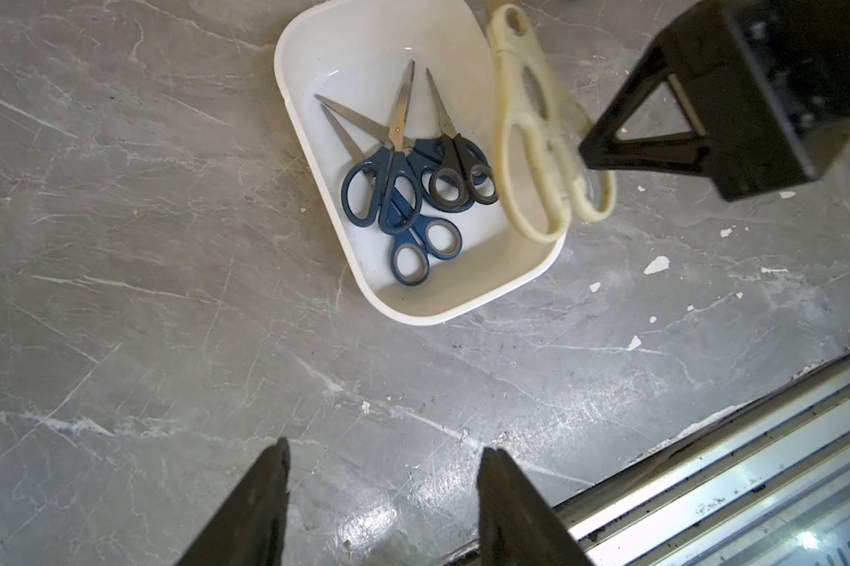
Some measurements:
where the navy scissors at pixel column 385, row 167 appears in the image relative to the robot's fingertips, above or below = above
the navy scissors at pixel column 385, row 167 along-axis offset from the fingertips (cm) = 26.3
